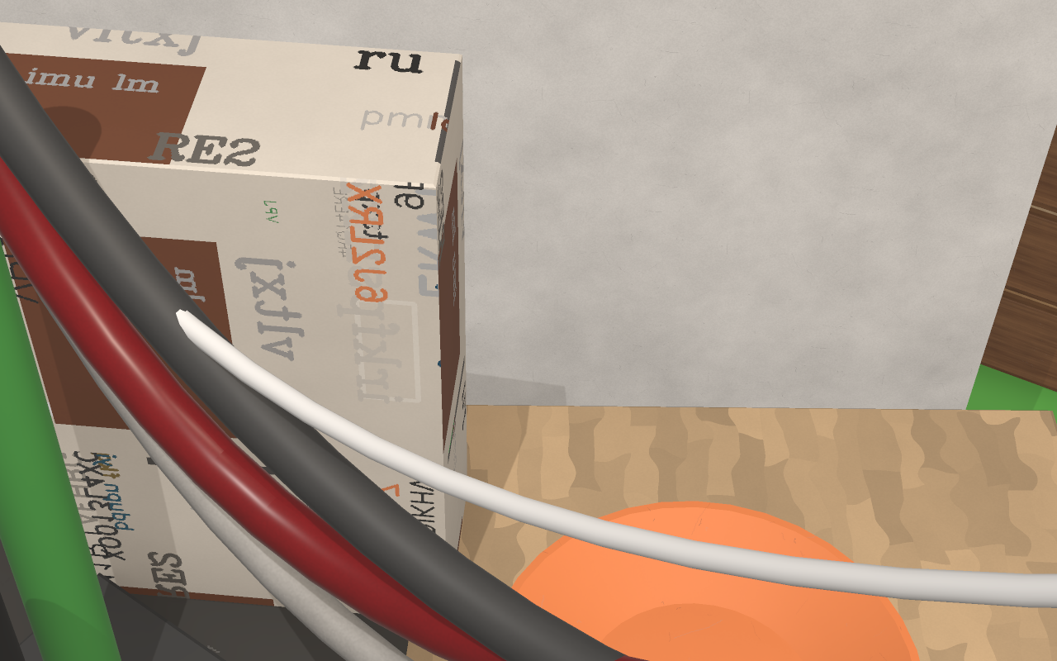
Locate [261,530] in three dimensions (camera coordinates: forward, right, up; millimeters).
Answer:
(377, -62, -47)

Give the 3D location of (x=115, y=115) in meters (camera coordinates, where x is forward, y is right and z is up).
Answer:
(0.473, -0.120, 0.063)

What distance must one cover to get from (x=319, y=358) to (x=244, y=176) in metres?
0.075

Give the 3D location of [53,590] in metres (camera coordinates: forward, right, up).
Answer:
(0.489, -0.143, -0.078)

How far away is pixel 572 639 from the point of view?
334 mm

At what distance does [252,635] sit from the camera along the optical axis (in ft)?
1.972

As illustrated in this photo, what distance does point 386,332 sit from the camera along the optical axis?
1.634 ft

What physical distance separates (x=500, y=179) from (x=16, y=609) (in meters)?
0.282

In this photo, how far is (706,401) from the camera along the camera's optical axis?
849 millimetres

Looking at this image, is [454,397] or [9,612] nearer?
[454,397]

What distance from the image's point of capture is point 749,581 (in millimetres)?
611

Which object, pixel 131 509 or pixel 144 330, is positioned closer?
pixel 144 330

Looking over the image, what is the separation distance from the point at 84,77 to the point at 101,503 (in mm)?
163

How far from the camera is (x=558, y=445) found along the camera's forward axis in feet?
2.194

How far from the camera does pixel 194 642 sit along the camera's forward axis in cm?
58.1

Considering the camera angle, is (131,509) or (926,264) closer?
(131,509)

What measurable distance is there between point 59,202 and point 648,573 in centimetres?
32.7

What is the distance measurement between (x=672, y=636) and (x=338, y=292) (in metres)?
0.201

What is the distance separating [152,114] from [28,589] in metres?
0.148

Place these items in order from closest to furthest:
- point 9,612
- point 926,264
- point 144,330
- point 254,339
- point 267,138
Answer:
point 144,330
point 267,138
point 254,339
point 9,612
point 926,264

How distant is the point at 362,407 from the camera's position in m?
0.524

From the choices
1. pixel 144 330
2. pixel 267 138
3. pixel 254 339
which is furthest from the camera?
pixel 254 339

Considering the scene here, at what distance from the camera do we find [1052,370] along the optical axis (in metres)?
1.659
